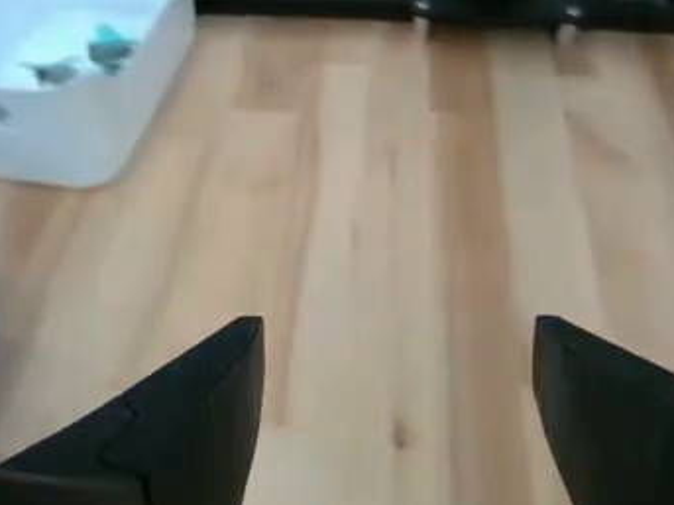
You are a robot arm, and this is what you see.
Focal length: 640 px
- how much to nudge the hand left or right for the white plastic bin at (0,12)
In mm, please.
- Close to 250 mm left.
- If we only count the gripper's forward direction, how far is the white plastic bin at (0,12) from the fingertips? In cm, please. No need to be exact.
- The white plastic bin at (0,12): 37 cm.
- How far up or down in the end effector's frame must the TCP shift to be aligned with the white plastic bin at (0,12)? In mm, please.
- Shift 49 mm up.
